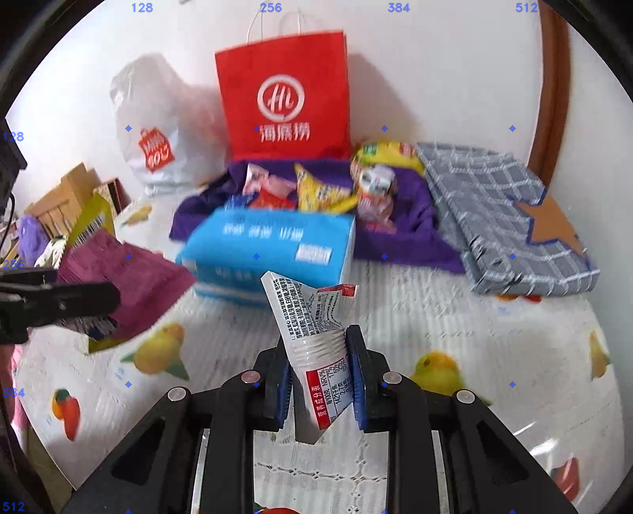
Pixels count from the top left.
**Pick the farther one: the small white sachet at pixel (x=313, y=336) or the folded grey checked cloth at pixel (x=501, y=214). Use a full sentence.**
Of the small white sachet at pixel (x=313, y=336) and the folded grey checked cloth at pixel (x=501, y=214), the one sitting further away is the folded grey checked cloth.

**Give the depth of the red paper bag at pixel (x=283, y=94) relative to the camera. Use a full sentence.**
From the lens, the red paper bag at pixel (x=283, y=94) is about 331 millimetres away.

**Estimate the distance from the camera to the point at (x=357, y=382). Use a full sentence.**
The photo places the point at (x=357, y=382) at a depth of 79 millimetres.

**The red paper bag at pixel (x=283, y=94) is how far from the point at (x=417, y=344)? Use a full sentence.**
distance from the point at (x=417, y=344) to the red paper bag at pixel (x=283, y=94) is roughly 412 millimetres

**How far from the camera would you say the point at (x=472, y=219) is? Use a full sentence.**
The distance between the lens and the point at (x=472, y=219) is 239 millimetres.

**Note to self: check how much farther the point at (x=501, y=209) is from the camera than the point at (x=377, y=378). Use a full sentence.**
Along the depth axis, the point at (x=501, y=209) lies beyond the point at (x=377, y=378) by 219 millimetres.

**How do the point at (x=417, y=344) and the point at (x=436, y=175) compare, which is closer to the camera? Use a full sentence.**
Looking at the point at (x=417, y=344) and the point at (x=436, y=175), what sits nearer the lens is the point at (x=417, y=344).

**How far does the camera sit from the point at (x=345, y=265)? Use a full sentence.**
The camera sees the point at (x=345, y=265) at a depth of 189 millimetres.

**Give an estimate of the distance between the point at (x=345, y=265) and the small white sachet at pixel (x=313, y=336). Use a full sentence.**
Taking depth into account, the point at (x=345, y=265) and the small white sachet at pixel (x=313, y=336) are 105 millimetres apart.

